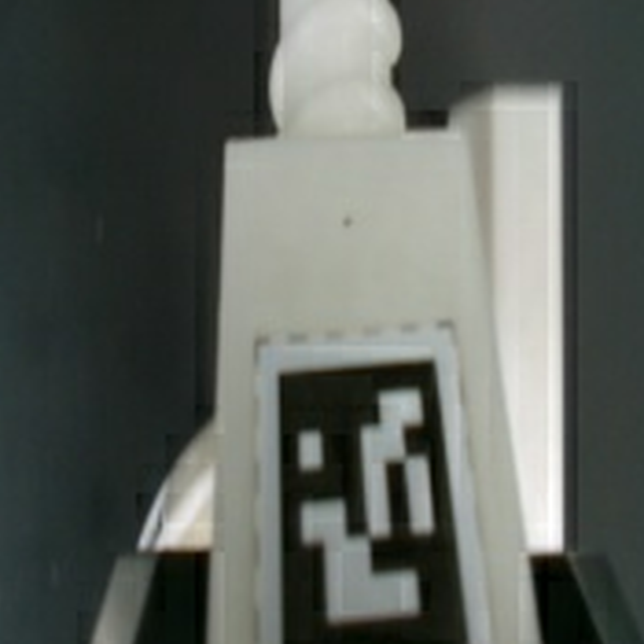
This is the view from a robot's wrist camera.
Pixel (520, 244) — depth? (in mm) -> 160 mm
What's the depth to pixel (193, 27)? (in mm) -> 169 mm
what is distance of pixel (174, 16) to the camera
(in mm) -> 168 mm
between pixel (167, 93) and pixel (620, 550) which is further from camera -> pixel (620, 550)
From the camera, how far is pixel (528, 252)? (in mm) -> 160 mm
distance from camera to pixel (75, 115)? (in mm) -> 164 mm
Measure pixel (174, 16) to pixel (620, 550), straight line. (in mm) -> 180 mm
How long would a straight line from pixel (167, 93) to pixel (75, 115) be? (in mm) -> 26 mm
